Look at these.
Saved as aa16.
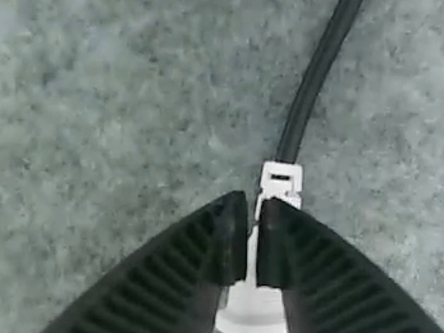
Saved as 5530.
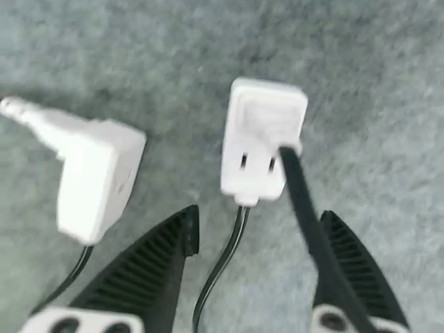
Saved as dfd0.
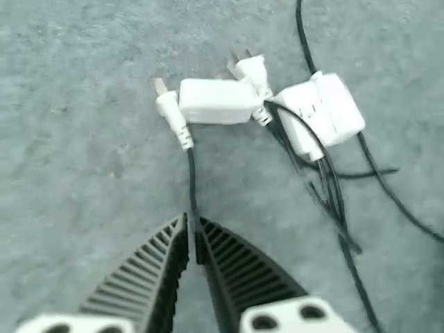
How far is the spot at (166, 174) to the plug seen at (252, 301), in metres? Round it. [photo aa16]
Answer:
0.03 m
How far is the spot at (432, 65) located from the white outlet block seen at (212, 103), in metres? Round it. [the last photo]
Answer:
0.16 m
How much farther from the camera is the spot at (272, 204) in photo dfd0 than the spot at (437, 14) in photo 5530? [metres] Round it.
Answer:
0.07 m
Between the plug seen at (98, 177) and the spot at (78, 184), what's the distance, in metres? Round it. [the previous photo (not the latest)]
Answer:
0.01 m
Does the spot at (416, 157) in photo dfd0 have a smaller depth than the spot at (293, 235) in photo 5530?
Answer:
no
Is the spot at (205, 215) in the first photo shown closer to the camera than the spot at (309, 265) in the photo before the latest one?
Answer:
yes
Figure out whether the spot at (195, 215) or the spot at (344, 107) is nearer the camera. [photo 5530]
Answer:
the spot at (195, 215)
